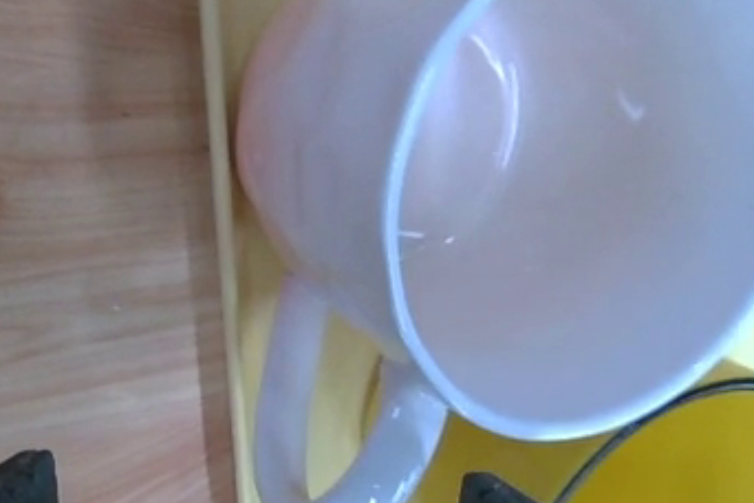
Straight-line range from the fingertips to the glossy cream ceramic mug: 12 centimeters.
